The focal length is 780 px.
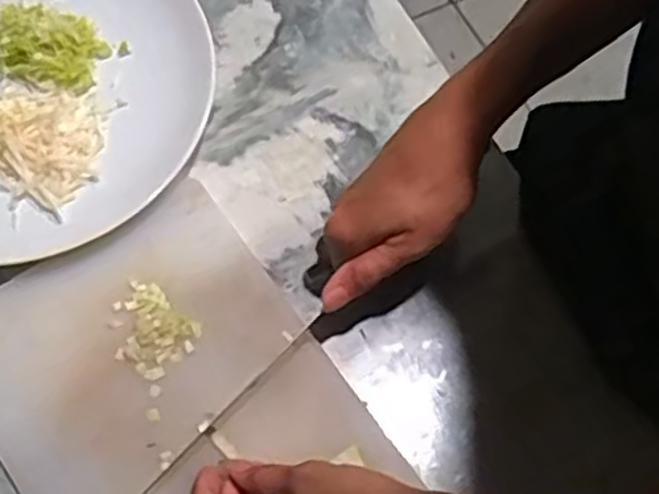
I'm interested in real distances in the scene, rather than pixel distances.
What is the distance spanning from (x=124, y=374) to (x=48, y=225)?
0.352 ft

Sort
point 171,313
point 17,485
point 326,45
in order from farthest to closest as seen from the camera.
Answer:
point 326,45
point 171,313
point 17,485

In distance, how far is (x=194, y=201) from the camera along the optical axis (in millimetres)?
505

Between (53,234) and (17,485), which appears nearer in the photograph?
(17,485)

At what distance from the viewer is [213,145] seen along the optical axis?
53.2cm

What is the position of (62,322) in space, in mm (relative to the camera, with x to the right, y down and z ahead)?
(-162, 46, 461)

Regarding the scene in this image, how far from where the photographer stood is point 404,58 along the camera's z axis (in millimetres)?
570

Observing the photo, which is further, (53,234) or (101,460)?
(53,234)

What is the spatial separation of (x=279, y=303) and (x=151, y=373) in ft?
0.290

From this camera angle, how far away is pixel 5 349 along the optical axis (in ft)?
1.480

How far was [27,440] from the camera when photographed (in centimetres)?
43.0

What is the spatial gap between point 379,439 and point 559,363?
124mm

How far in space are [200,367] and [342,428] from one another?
0.300 ft

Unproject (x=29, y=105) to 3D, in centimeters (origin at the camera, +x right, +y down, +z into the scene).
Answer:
(-20.1, -9.3, 52.5)

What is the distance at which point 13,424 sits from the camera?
17.04 inches

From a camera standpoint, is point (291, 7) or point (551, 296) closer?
point (551, 296)

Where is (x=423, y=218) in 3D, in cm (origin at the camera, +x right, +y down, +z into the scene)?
(5.0, -1.4, 43.0)

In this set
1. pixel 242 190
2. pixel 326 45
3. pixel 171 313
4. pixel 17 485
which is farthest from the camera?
pixel 326 45

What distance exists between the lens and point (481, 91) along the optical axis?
43.2 centimetres

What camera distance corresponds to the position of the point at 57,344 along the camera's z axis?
0.455 m

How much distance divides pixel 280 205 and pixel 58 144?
147 millimetres

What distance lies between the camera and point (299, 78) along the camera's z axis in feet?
1.838

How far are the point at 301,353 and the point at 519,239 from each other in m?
0.170
